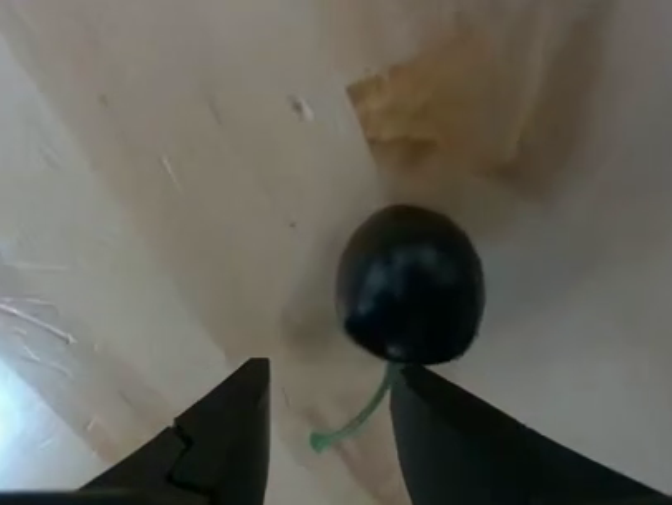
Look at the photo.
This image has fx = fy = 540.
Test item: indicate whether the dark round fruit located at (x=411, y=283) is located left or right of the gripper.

Right

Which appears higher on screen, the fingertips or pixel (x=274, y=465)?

The fingertips

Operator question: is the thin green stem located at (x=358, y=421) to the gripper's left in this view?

No

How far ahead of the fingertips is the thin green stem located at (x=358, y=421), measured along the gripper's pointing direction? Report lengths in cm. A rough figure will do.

Around 4 centimeters

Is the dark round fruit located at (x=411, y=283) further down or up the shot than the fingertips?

Up

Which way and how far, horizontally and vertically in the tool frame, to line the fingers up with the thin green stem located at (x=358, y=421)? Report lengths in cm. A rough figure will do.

1 centimeter to the right; 3 centimeters down

